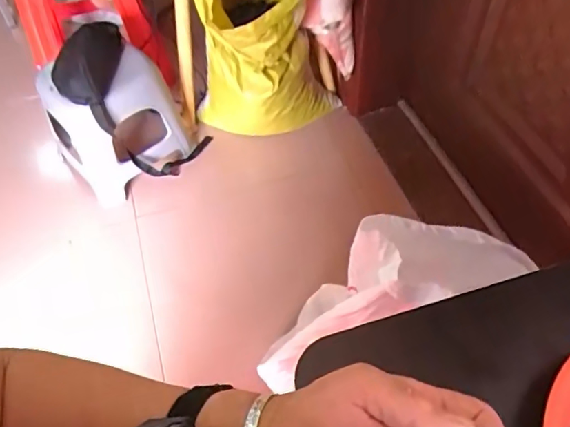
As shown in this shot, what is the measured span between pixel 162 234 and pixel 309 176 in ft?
1.435

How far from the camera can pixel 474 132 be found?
4.330 ft

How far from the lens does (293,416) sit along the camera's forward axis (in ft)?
0.856

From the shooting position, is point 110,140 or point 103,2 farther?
point 103,2

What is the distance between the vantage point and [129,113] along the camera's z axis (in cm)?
125.7

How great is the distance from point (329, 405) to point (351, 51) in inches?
47.89

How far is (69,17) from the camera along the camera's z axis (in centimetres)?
170.5

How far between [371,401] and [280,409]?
0.049 metres

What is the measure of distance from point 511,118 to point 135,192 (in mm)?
973

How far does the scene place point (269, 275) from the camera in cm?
128.4

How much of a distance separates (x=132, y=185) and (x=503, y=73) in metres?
0.956

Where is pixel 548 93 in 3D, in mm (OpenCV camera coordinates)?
(523, -239, 978)

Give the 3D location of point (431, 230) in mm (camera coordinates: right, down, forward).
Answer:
(228, 26, 774)

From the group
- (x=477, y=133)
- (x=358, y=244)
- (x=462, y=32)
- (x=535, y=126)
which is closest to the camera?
(x=358, y=244)

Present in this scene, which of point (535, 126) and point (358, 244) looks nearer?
point (358, 244)

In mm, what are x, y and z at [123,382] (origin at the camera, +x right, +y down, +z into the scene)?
(-108, 112, 338)

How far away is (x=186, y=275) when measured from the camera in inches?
53.36

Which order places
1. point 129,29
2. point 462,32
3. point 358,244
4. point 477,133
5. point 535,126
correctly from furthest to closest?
point 129,29 > point 477,133 > point 462,32 > point 535,126 > point 358,244

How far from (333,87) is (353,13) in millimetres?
388

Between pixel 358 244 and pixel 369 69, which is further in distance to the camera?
pixel 369 69

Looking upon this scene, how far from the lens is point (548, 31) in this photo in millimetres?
919

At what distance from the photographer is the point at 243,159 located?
4.626 feet

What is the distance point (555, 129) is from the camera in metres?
1.018
